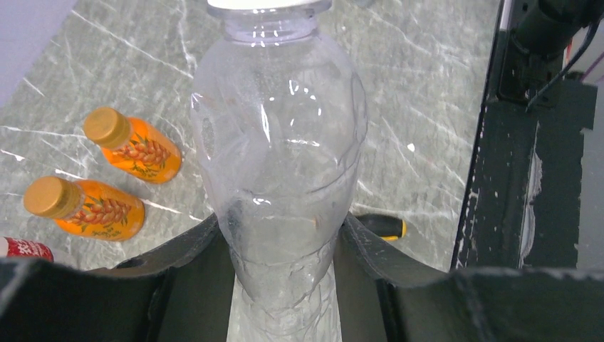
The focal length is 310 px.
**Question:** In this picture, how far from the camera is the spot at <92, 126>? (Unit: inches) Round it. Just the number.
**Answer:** 12

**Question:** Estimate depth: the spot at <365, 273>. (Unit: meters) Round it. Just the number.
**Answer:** 0.07

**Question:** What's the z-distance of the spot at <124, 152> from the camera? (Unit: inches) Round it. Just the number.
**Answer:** 13

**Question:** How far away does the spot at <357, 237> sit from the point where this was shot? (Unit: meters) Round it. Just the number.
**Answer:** 0.10

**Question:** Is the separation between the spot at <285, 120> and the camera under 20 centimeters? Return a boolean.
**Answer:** true

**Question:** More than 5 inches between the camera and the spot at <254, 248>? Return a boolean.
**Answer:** false

